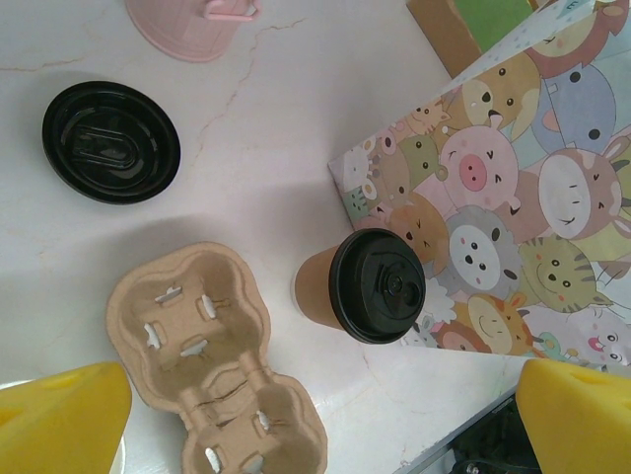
Input: If someone looked at this image through the back of the sheet, on which side of the loose black lid @ (x=110, y=141) would they see the takeout coffee @ (x=370, y=286), left or right?
Output: left
Input: Starting a slow downward pan at the top of the picture, which would a viewer see before the other: the takeout coffee @ (x=370, y=286) or the loose black lid @ (x=110, y=141)?
Output: the loose black lid
Input: Wiping the photo from its right edge toward its left edge, which gets reached sooner, the takeout coffee @ (x=370, y=286) or the loose black lid @ (x=110, y=141)?
Output: the takeout coffee
